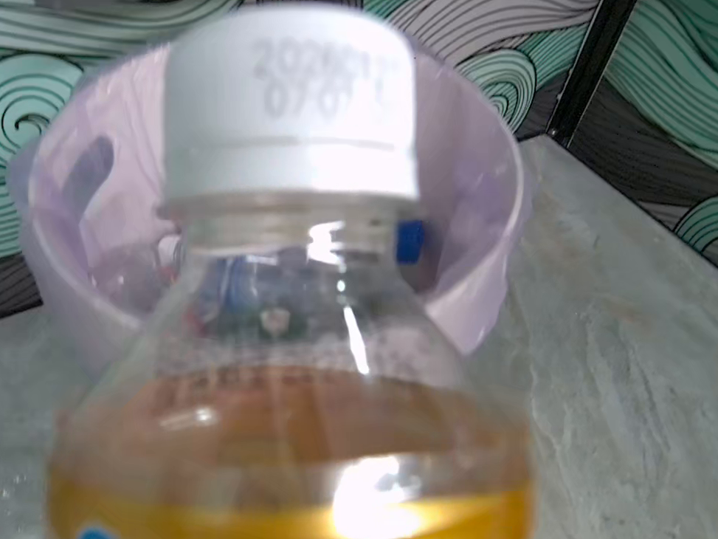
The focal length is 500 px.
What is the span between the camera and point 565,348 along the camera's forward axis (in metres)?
0.59

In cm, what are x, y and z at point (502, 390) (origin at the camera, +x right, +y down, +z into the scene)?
(14.5, 12.2, 54.4)

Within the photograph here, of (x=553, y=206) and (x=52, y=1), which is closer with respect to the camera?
(x=52, y=1)

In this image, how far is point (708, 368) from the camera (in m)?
0.59

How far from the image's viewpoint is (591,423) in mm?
533

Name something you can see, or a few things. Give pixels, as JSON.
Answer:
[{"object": "amber bottle", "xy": [288, 478]}, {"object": "white cap", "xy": [288, 111]}]

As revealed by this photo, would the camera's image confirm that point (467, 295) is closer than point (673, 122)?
Yes

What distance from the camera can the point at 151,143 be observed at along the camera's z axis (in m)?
0.35

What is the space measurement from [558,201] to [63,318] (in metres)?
0.69

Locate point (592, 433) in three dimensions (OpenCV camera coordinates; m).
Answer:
(0.226, 0.154, 0.526)

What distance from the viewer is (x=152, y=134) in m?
0.34

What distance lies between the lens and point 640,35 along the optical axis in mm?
773

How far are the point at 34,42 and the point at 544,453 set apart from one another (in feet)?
1.95

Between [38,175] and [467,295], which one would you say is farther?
[38,175]

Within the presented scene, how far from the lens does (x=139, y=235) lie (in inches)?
14.27

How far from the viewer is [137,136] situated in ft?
1.10

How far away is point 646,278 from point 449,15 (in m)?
0.39

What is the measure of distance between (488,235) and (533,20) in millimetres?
583
